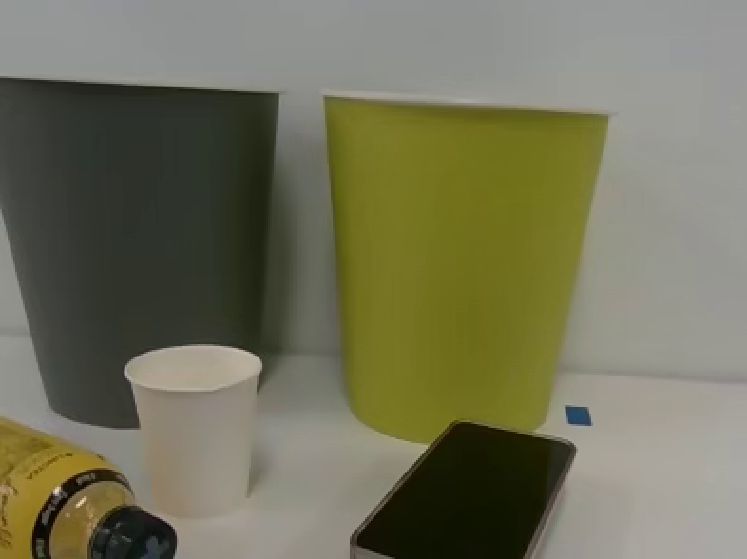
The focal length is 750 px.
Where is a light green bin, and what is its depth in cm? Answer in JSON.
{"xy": [468, 267], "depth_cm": 47.4}
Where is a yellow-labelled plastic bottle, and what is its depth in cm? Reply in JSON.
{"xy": [52, 520], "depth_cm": 32.7}
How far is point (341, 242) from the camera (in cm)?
51.2
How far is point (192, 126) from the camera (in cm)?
44.5
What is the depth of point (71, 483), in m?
0.334
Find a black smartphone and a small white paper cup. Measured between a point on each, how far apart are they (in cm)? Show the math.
Black smartphone: pixel (468, 508), depth: about 37.4 cm
Small white paper cup: pixel (196, 426), depth: about 39.2 cm
Gap across the image: about 14.8 cm
Depth gap = 39.2 - 37.4 = 1.8 cm
Total distance = sqrt(gap across the image^2 + depth gap^2) = sqrt(14.8^2 + 1.8^2) = 14.9 cm
